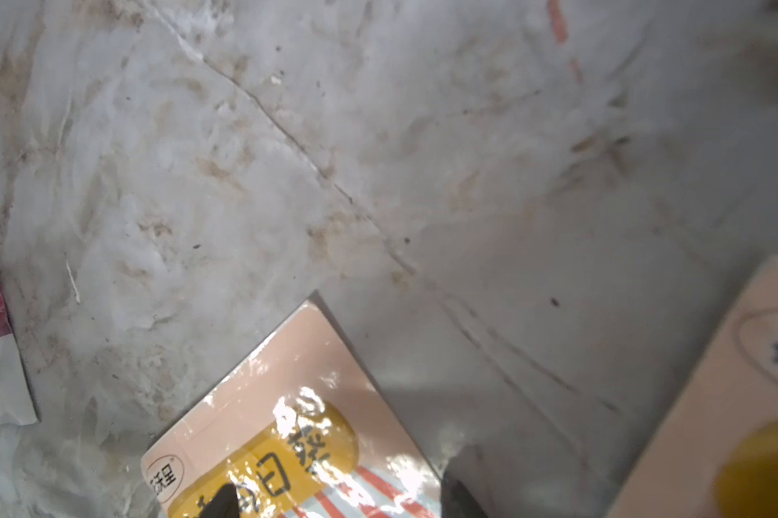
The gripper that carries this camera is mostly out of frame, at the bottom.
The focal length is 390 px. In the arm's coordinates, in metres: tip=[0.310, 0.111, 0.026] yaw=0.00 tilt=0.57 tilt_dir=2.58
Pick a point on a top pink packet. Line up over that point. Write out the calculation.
Top pink packet: at (322, 478)
Going straight down, the gripper lands at: (366, 472)
Gap right in the picture ≈ -0.014 m
Gap up in the picture ≈ -0.007 m
Picture right, in the arm's axes = (cos(yaw), sin(yaw)) = (cos(0.00), sin(0.00)) = (1.000, 0.000)
Picture up, in the arm's axes = (-sin(yaw), cos(yaw)) = (0.000, 1.000)
Move = gap right · picture right + gap up · picture up = -0.014 · (1.000, 0.000) + (-0.007) · (0.000, 1.000) = (-0.014, -0.007) m
Target = tip + move = (0.310, 0.111) + (-0.014, -0.007) = (0.296, 0.104) m
Length of the move = √((-0.014)² + (-0.007)²) = 0.016 m
Lined up before moving (within 0.02 m)? 0.016 < 0.02, so yes
